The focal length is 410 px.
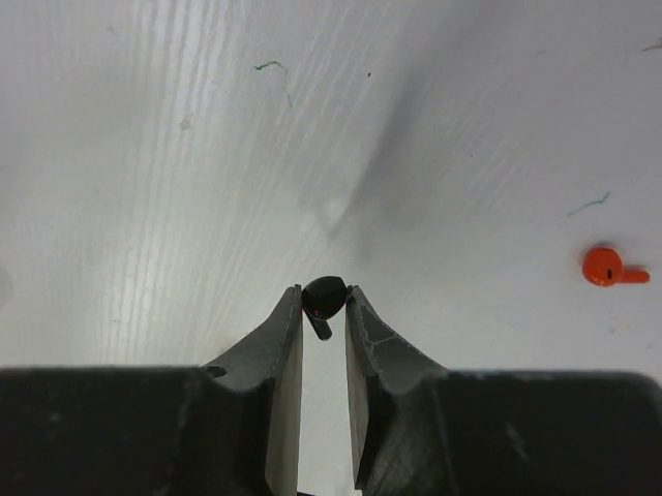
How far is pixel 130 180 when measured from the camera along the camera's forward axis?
16.3cm

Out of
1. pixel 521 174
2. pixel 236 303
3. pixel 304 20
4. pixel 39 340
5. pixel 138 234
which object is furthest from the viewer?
pixel 39 340

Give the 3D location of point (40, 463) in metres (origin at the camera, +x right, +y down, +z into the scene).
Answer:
(-0.021, 0.016, 0.029)

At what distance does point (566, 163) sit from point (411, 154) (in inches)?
2.33

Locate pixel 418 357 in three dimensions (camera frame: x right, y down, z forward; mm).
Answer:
(18, 22, 83)

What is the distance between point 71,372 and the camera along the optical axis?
34 millimetres

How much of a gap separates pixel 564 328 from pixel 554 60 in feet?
0.441

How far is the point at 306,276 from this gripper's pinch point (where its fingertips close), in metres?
0.042

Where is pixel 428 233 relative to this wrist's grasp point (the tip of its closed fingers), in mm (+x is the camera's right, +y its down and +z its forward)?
(44, -24, 24)

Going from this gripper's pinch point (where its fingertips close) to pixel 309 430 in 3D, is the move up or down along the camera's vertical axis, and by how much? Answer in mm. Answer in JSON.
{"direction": "down", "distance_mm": 106}

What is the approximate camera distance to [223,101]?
143mm

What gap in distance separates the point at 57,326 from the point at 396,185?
0.196 meters

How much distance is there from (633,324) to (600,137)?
11.2 cm

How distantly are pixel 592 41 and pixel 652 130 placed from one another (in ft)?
0.141

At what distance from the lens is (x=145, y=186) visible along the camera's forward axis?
0.540ft

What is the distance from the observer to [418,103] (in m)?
0.141

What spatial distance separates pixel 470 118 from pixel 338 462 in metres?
0.262

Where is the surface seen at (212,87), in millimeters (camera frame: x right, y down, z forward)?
(-41, -57, 140)

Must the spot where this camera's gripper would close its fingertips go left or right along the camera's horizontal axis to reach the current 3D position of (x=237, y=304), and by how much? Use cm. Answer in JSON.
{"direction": "left", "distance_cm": 4.5}

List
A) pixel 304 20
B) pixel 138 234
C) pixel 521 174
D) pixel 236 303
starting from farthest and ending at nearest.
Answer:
pixel 236 303 → pixel 138 234 → pixel 521 174 → pixel 304 20

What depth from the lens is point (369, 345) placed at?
3.53 inches

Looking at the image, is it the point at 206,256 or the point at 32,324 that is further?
the point at 32,324

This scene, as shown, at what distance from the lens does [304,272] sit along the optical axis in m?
0.189

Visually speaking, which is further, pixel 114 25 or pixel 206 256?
pixel 206 256

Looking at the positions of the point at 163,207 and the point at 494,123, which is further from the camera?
the point at 163,207

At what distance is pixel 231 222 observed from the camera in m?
0.174

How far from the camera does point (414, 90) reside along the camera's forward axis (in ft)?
0.454
